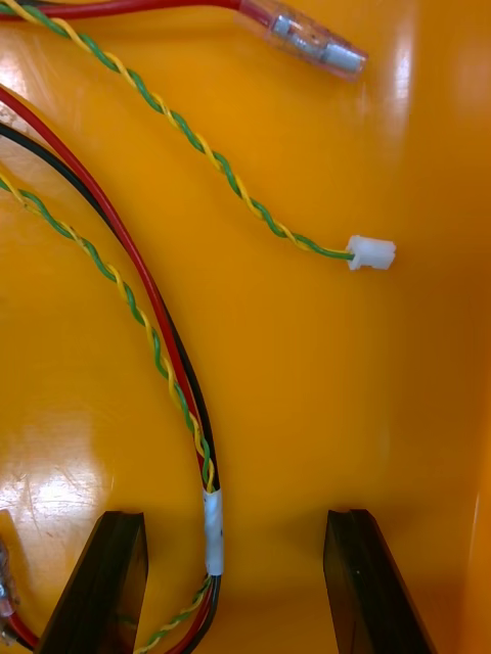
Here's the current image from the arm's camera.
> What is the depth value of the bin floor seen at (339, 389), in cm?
That's 9.0 cm.
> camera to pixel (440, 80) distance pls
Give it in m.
Around 0.073 m.
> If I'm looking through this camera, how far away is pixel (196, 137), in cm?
7.3 cm from the camera.
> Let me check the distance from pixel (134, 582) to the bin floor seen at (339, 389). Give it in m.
About 0.061 m, straight-line.
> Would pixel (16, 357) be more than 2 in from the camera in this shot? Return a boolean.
true
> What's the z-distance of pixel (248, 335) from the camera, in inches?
The camera is 3.4 in from pixel (248, 335).
